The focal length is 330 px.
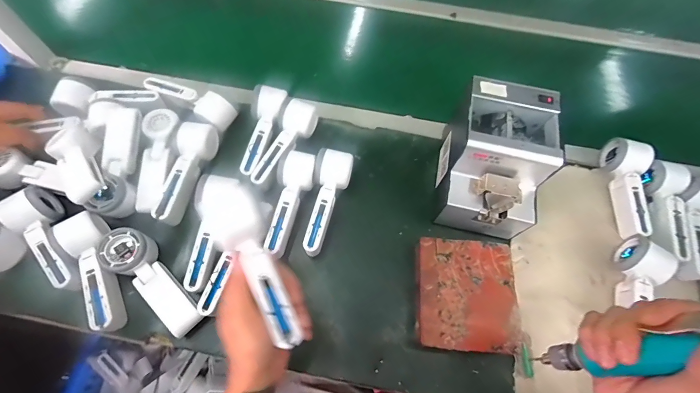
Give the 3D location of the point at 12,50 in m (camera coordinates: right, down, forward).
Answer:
(-0.585, -0.253, 0.569)

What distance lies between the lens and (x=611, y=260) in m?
0.50

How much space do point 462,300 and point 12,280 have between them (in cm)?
60.4

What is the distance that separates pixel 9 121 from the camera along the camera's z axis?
48.6cm

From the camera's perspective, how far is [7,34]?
548 mm

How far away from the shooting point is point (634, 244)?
0.47 meters

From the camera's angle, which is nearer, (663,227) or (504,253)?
(504,253)

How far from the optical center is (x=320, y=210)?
478mm

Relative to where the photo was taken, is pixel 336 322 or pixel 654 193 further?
pixel 654 193

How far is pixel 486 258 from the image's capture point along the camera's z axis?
45.6cm

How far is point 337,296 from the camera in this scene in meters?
0.47

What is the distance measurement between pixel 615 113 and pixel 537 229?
931 mm

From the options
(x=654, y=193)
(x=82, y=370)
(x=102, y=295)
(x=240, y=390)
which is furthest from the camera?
(x=82, y=370)

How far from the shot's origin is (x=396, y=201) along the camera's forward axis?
534 millimetres

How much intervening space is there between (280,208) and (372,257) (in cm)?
15.6

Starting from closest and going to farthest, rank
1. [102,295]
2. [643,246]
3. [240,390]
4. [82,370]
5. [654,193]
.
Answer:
1. [240,390]
2. [102,295]
3. [643,246]
4. [654,193]
5. [82,370]

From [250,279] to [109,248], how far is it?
0.24m

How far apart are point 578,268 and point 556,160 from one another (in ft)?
0.64

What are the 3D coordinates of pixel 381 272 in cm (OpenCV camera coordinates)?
(4.7, 11.4, 49.1)

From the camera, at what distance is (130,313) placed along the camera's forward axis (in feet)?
1.45

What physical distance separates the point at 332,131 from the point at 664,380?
0.49 m

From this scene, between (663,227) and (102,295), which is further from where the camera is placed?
(663,227)

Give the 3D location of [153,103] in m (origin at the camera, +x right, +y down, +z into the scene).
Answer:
(-0.330, -0.156, 0.552)
